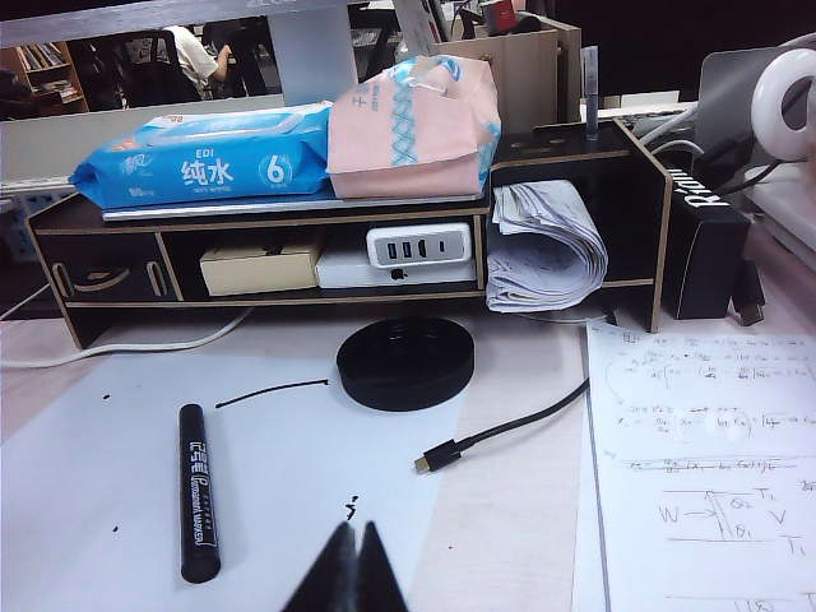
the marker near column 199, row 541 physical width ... 0.016 meters
